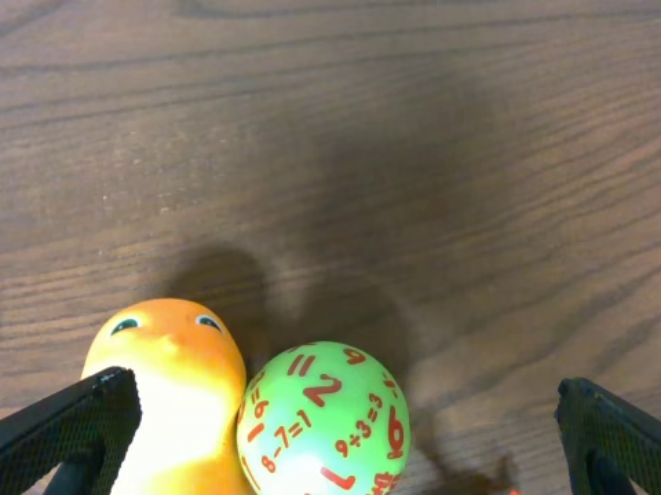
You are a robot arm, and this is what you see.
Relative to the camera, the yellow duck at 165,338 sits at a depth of 15.6 centimetres.
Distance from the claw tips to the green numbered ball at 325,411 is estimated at 5.7 centimetres.
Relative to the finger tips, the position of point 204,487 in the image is lower.
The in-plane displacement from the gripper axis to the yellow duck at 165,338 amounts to 6.3 centimetres to the left and 2.3 centimetres down.
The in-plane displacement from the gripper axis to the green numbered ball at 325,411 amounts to 0.6 centimetres to the left and 4.0 centimetres down.
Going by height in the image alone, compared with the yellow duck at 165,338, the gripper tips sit lower.
